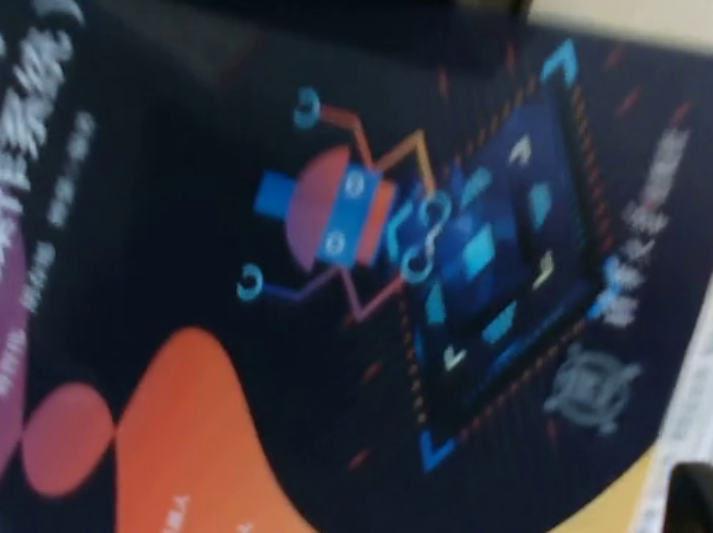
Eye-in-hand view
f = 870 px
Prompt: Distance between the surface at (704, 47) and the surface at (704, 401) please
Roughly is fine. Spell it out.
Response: Nine centimetres.

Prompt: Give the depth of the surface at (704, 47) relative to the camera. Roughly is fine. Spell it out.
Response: Twenty-two centimetres.

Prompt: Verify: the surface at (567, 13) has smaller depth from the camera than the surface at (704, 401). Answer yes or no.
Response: No.

